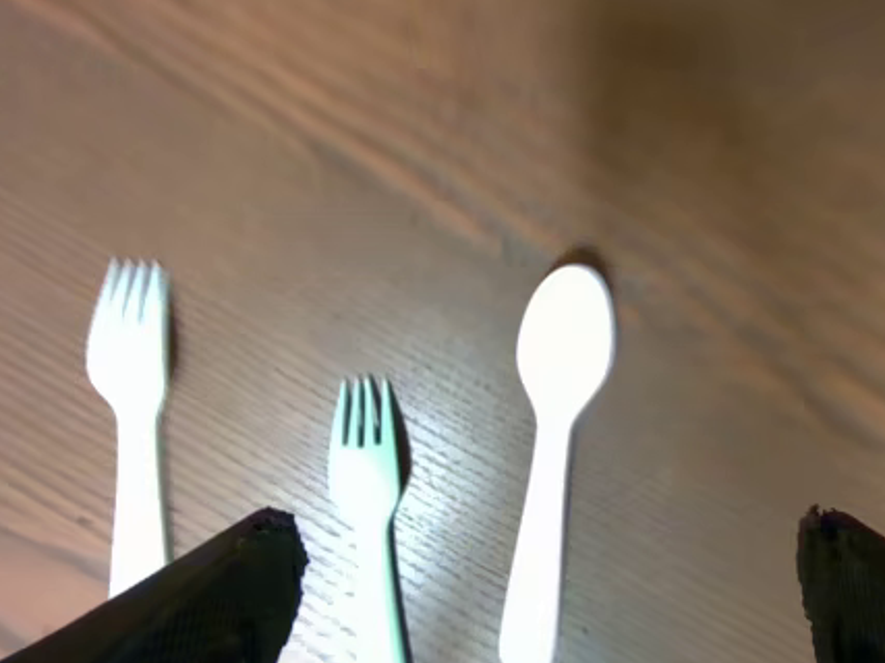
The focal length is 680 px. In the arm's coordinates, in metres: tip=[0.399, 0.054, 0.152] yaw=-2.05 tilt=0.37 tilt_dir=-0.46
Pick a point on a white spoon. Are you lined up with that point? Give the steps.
White spoon: at (564, 347)
Where the gripper would land: (544, 370)
Gap right in the image ≈ 0.007 m
Gap up in the image ≈ 0.009 m
Image right, in the arm's axes = (cos(yaw), sin(yaw)) = (cos(-2.05), sin(-2.05)) = (-0.461, -0.887)
Image up, in the arm's axes = (-sin(yaw), cos(yaw)) = (0.887, -0.461)
Move = gap right * image right + gap up * image up = 0.007 * (-0.461, -0.887) + 0.009 * (0.887, -0.461) = (0.005, -0.010) m
Goal = tip + move = (0.399, 0.054) + (0.005, -0.010) = (0.404, 0.044) m
Length of the move = sqrt(0.005^2 + (-0.010)^2) = 0.011 m
Lined up (within 0.02 m)? 0.011 < 0.02, so yes
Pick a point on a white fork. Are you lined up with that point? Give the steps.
White fork: at (131, 318)
Where the gripper would land: (544, 370)
Gap right in the image ≈ -0.151 m
Gap up in the image ≈ 0.017 m
Image right, in the arm's axes = (cos(yaw), sin(yaw)) = (cos(-2.05), sin(-2.05)) = (-0.461, -0.887)
Image up, in the arm's axes = (-sin(yaw), cos(yaw)) = (0.887, -0.461)
Move = gap right * image right + gap up * image up = -0.151 * (-0.461, -0.887) + 0.017 * (0.887, -0.461) = (0.085, 0.126) m
Goal = tip + move = (0.399, 0.054) + (0.085, 0.126) = (0.484, 0.180) m
Length of the move = sqrt(0.085^2 + 0.126^2) = 0.152 m
Lined up (within 0.02 m)? 0.152 >= 0.02, so no
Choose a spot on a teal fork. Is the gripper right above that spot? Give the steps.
Teal fork: at (361, 463)
Where the gripper would land: (544, 370)
Gap right in the image ≈ -0.067 m
Gap up in the image ≈ -0.035 m
Image right, in the arm's axes = (cos(yaw), sin(yaw)) = (cos(-2.05), sin(-2.05)) = (-0.461, -0.887)
Image up, in the arm's axes = (-sin(yaw), cos(yaw)) = (0.887, -0.461)
Move = gap right * image right + gap up * image up = -0.067 * (-0.461, -0.887) + (-0.035) * (0.887, -0.461) = (0.000, 0.076) m
Goal = tip + move = (0.399, 0.054) + (0.000, 0.076) = (0.399, 0.130) m
Length of the move = sqrt(0.000^2 + 0.076^2) = 0.076 m
Lined up (within 0.02 m)? 0.076 >= 0.02, so no
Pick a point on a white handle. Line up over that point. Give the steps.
White handle: at (139, 523)
Where the gripper would land: (544, 370)
Gap right in the image ≈ -0.156 m
Gap up in the image ≈ -0.064 m
Image right, in the arm's axes = (cos(yaw), sin(yaw)) = (cos(-2.05), sin(-2.05)) = (-0.461, -0.887)
Image up, in the arm's axes = (-sin(yaw), cos(yaw)) = (0.887, -0.461)
Move = gap right * image right + gap up * image up = -0.156 * (-0.461, -0.887) + (-0.064) * (0.887, -0.461) = (0.015, 0.168) m
Goal = tip + move = (0.399, 0.054) + (0.015, 0.168) = (0.414, 0.222) m
Length of the move = sqrt(0.015^2 + 0.168^2) = 0.169 m
Lined up before the move (within 0.02 m)? 0.169 >= 0.02, so no
